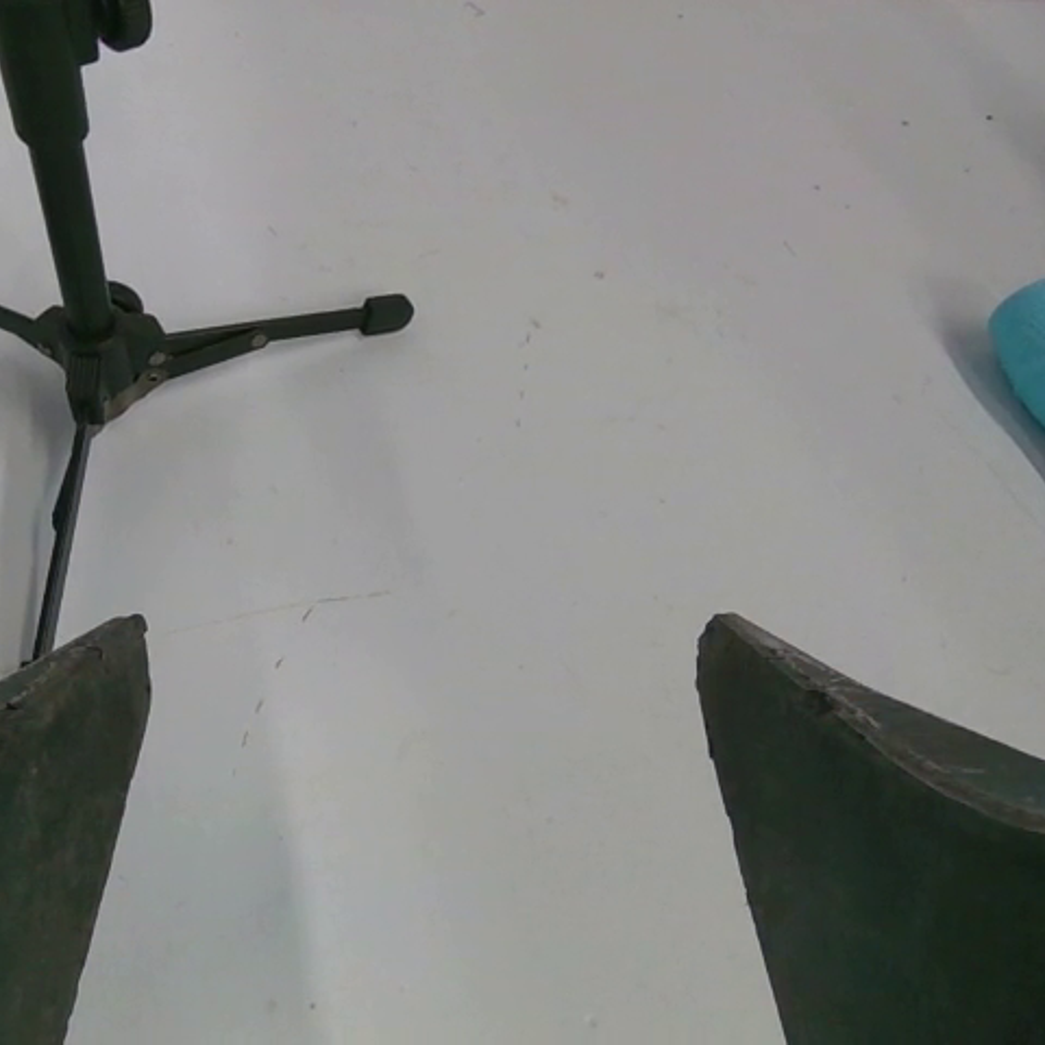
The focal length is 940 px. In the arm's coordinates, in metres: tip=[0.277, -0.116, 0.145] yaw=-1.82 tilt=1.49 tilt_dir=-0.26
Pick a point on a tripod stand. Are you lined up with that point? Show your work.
Tripod stand: at (96, 336)
Where the gripper would land if lowered straight down: (359, 877)
Offset right in the picture ≈ -0.095 m
Offset up in the picture ≈ 0.150 m
Picture right, in the arm's axes = (cos(yaw), sin(yaw)) = (cos(-1.82), sin(-1.82)) = (-0.247, -0.969)
Picture up, in the arm's axes = (-sin(yaw), cos(yaw)) = (0.969, -0.247)
Move = offset right × picture right + offset up × picture up = -0.095 × (-0.247, -0.969) + 0.150 × (0.969, -0.247) = (0.169, 0.055) m
Goal = tip + move = (0.277, -0.116) + (0.169, 0.055) = (0.446, -0.061) m
Length of the move = √(0.169² + 0.055²) = 0.178 m
Lined up (within 0.02 m)? 0.178 ≥ 0.02, so no
